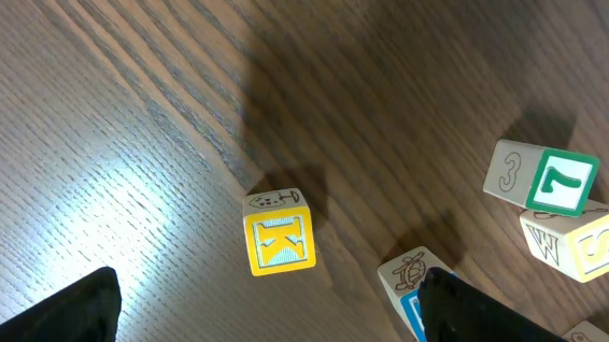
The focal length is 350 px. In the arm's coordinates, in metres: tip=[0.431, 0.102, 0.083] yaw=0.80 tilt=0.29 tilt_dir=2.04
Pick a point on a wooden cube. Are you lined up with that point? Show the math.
Wooden cube: at (278, 223)
Going straight down, the gripper lands at: (252, 217)
Offset right in the image: about 0.011 m
Offset up in the image: about -0.002 m
Image right, in the arm's axes = (cos(yaw), sin(yaw)) = (cos(0.80), sin(0.80)) = (0.697, 0.717)
Image up, in the arm's axes = (-sin(yaw), cos(yaw)) = (-0.717, 0.697)
Move = offset right * image right + offset up * image up = 0.011 * (0.697, 0.717) + (-0.002) * (-0.717, 0.697) = (0.009, 0.006) m
New position = tip + move = (0.431, 0.102) + (0.009, 0.006) = (0.440, 0.108) m
Length of the move = sqrt(0.009^2 + 0.006^2) = 0.011 m
Lined up (within 0.02 m)? 0.011 < 0.02, so yes
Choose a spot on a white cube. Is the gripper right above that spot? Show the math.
White cube: at (401, 272)
Going straight down, the gripper lands at: (252, 217)
Offset right in the image: about 0.079 m
Offset up in the image: about -0.037 m
Image right, in the arm's axes = (cos(yaw), sin(yaw)) = (cos(0.80), sin(0.80)) = (0.697, 0.717)
Image up, in the arm's axes = (-sin(yaw), cos(yaw)) = (-0.717, 0.697)
Move = offset right * image right + offset up * image up = 0.079 * (0.697, 0.717) + (-0.037) * (-0.717, 0.697) = (0.082, 0.031) m
New position = tip + move = (0.431, 0.102) + (0.082, 0.031) = (0.513, 0.133) m
Length of the move = sqrt(0.082^2 + 0.031^2) = 0.088 m
Lined up (within 0.02 m)? 0.088 >= 0.02, so no
